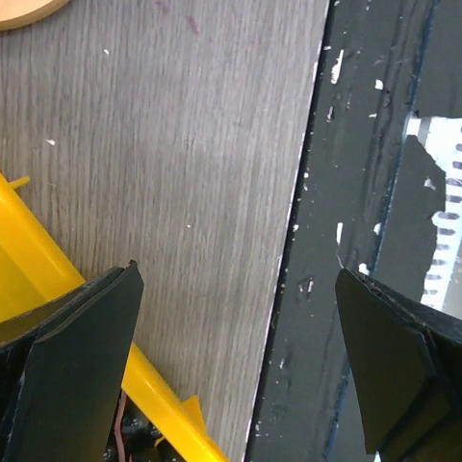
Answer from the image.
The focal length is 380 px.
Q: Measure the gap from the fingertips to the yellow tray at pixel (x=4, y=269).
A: 11.7 cm, roughly.
